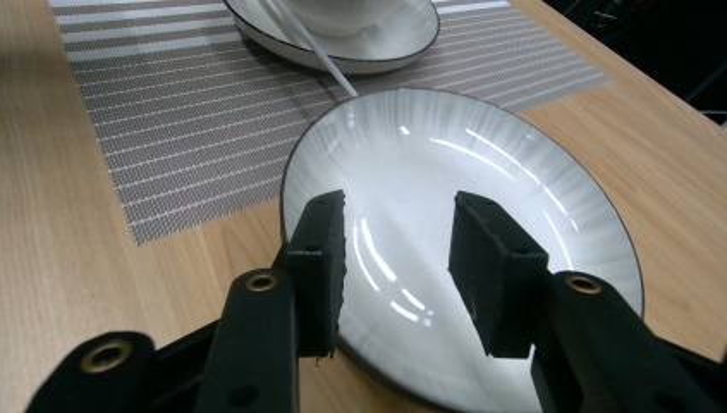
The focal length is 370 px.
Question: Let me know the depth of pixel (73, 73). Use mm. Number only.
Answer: 236

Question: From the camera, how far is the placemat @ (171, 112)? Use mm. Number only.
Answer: 233

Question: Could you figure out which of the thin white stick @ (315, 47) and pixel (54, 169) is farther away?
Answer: thin white stick @ (315, 47)

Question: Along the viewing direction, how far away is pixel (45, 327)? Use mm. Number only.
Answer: 151

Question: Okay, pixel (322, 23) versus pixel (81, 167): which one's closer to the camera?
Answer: pixel (81, 167)

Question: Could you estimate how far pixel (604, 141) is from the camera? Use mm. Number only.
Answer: 317

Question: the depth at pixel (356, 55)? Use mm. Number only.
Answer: 299

